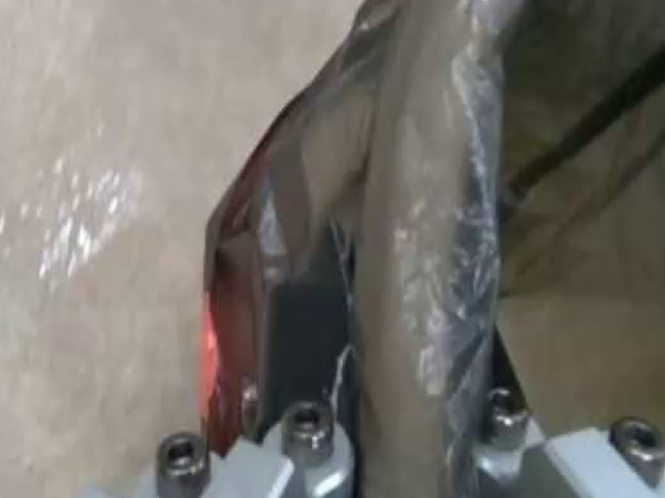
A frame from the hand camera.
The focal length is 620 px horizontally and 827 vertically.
**Which is closer: the surface at column 4, row 222, the surface at column 145, row 153?**
surface at column 4, row 222

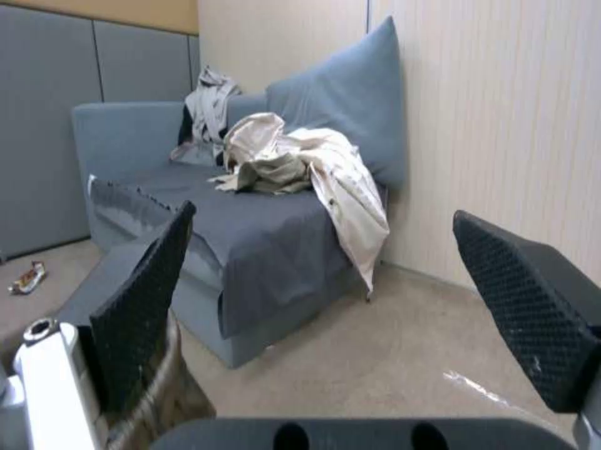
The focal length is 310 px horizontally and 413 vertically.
**Which is closer: the surface at column 71, row 150, the surface at column 573, row 157?**
surface at column 573, row 157

